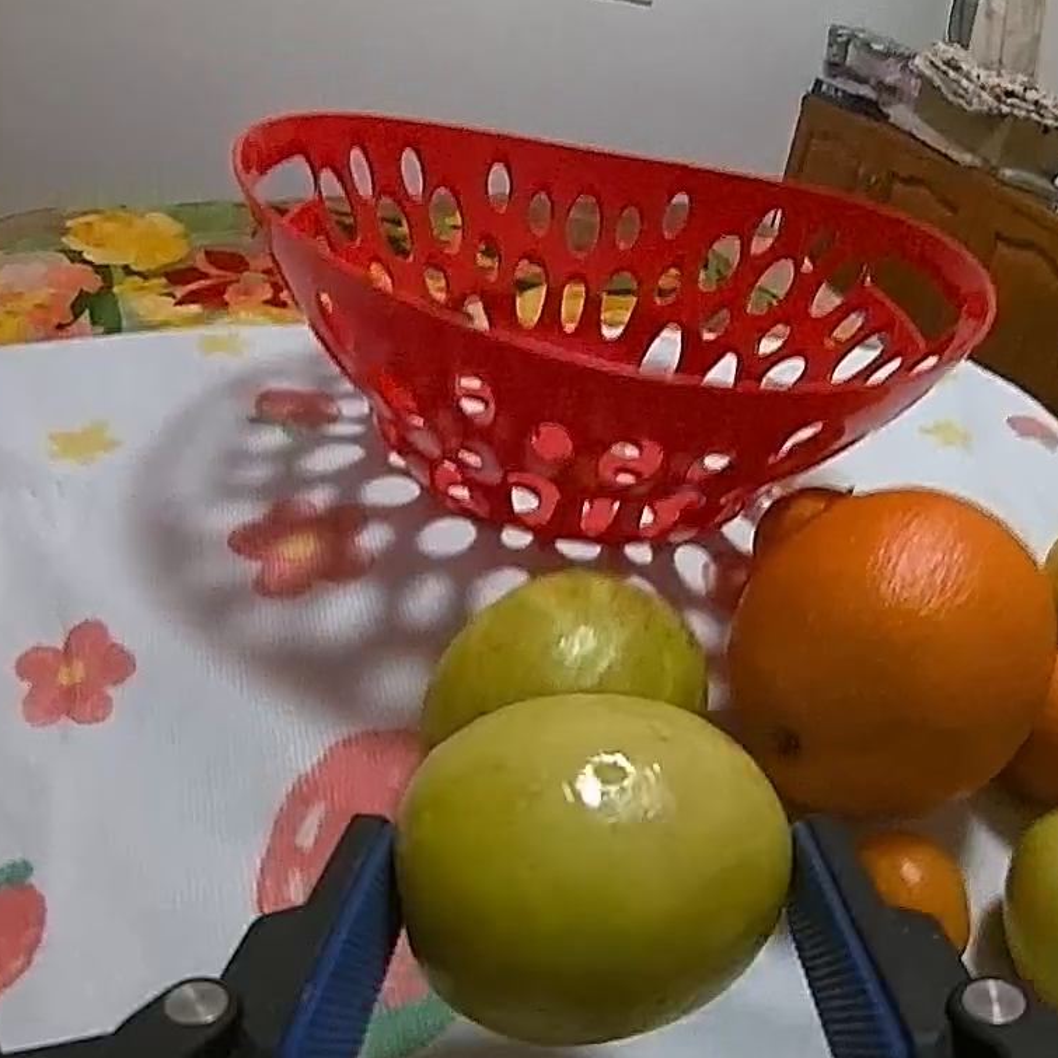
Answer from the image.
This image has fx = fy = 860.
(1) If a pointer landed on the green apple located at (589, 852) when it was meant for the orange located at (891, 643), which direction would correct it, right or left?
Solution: right
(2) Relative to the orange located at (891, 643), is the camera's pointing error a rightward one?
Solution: no
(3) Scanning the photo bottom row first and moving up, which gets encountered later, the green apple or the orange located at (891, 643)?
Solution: the orange
